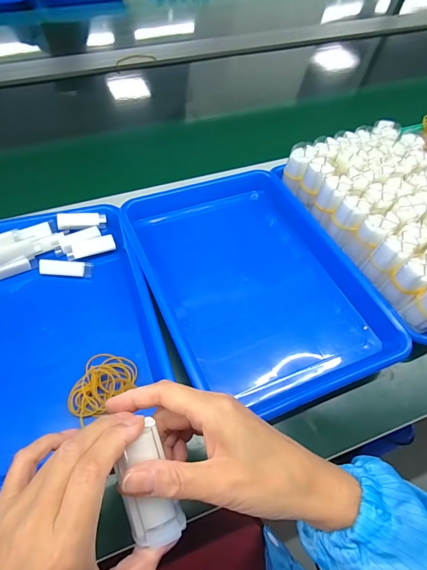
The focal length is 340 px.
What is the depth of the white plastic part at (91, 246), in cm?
45.8
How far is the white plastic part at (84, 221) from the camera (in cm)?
47.0
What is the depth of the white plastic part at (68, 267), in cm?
44.2
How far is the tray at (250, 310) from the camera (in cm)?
43.2
